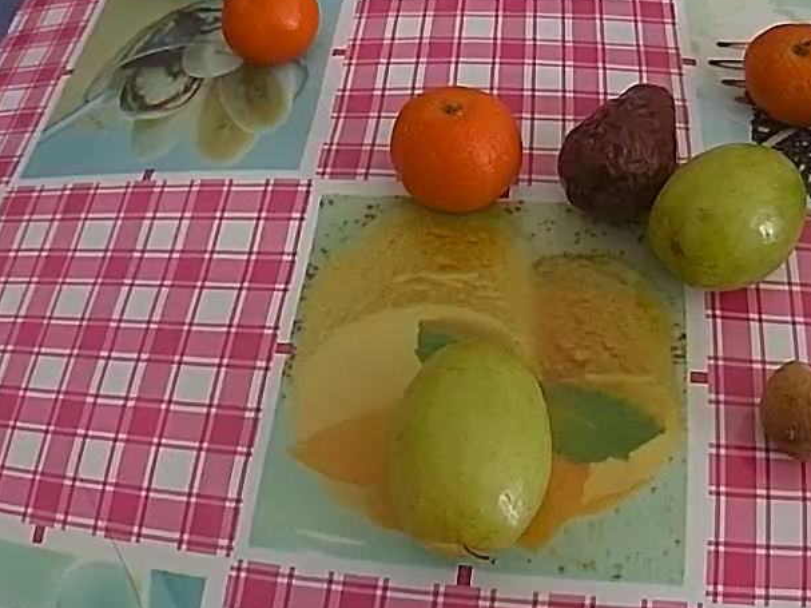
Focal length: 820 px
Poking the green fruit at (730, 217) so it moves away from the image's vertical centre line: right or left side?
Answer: left
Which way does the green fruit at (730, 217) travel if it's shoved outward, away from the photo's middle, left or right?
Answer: right
